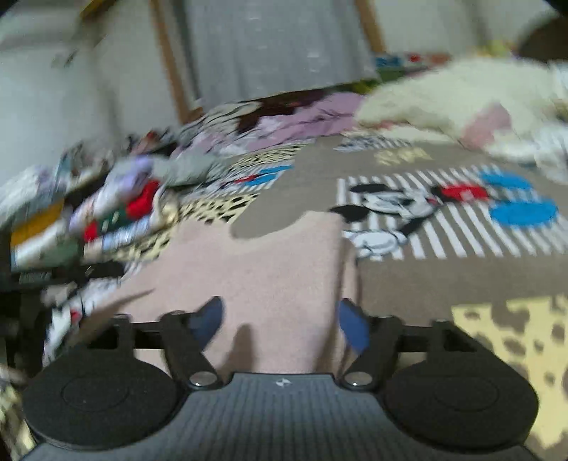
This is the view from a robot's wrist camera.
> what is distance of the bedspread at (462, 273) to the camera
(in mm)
204 millimetres
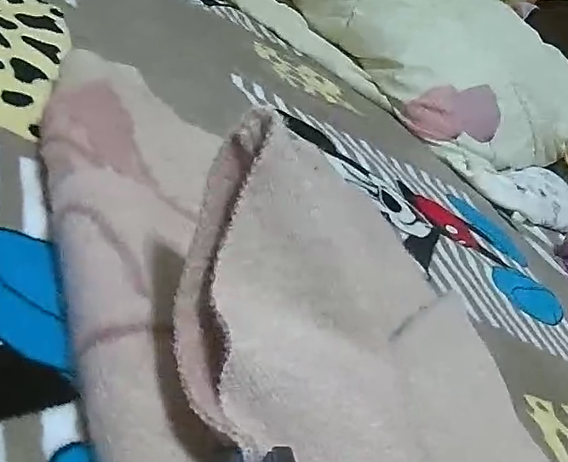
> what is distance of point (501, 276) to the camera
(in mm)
588 millimetres
